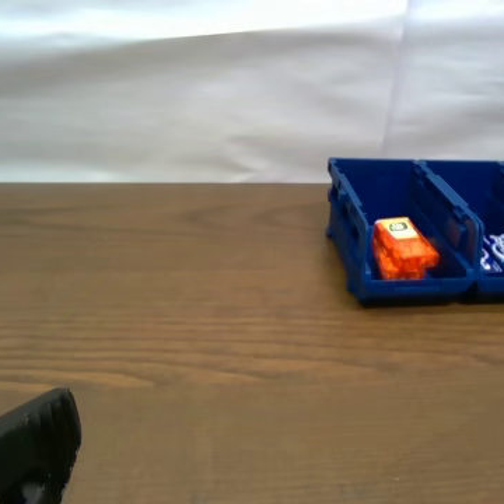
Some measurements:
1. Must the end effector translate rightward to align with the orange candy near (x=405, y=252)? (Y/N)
Y.
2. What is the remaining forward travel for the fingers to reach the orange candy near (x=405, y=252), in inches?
11.5in.
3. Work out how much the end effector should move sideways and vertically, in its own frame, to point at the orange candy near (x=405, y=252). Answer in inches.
3.3in to the right, 4.1in down.
